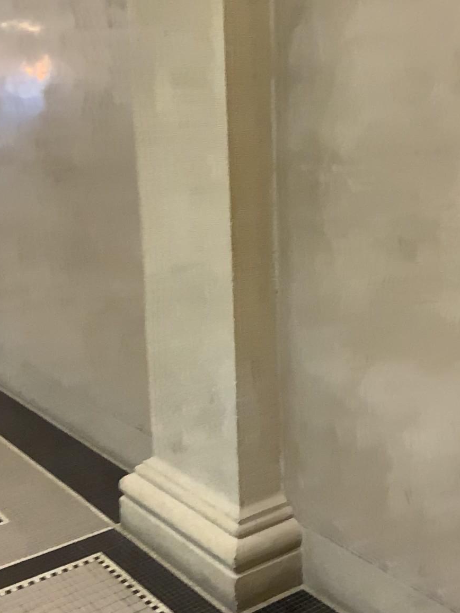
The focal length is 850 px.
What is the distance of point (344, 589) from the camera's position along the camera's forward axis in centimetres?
264

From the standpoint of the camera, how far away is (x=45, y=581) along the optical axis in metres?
2.87

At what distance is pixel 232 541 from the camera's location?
2.69 metres

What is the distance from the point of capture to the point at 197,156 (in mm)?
2581

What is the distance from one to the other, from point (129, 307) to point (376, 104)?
1.58m

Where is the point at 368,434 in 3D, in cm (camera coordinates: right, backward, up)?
(40, -244, -37)

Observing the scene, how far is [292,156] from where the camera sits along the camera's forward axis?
250 cm

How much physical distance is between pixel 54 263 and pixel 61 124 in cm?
67

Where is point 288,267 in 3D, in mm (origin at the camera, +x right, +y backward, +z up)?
(180, -2602, 120)

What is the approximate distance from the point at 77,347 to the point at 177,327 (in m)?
1.17

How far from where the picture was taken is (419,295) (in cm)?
219

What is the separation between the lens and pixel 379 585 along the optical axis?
98.5 inches

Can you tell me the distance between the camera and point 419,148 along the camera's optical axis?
2.10 meters

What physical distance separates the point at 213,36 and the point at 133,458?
6.25ft

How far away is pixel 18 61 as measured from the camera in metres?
3.95

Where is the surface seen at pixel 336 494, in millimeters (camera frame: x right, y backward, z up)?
(324, -2601, -571)
